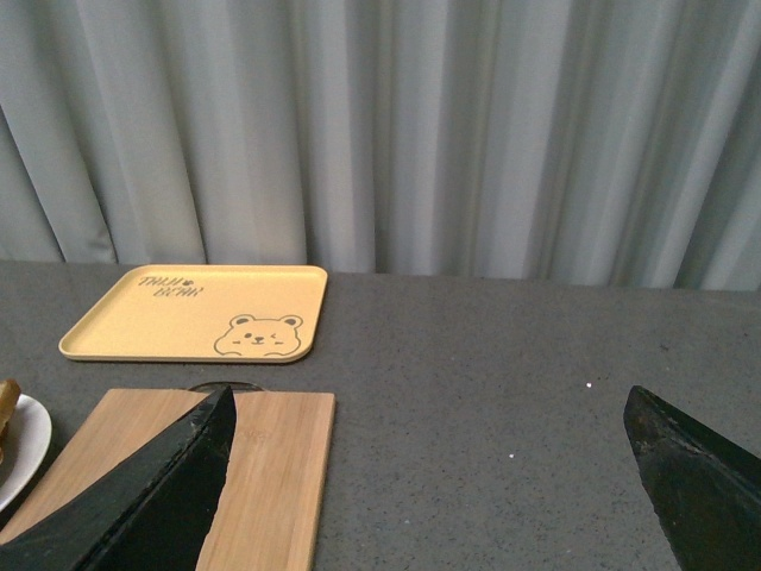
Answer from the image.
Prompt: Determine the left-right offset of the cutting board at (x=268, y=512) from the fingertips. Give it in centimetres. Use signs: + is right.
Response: -9.6

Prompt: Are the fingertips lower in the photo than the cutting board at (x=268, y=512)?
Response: no

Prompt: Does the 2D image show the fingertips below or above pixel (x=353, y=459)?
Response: above

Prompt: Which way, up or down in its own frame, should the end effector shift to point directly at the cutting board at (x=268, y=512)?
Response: down

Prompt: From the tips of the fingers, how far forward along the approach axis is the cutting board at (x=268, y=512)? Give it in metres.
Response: 0.155

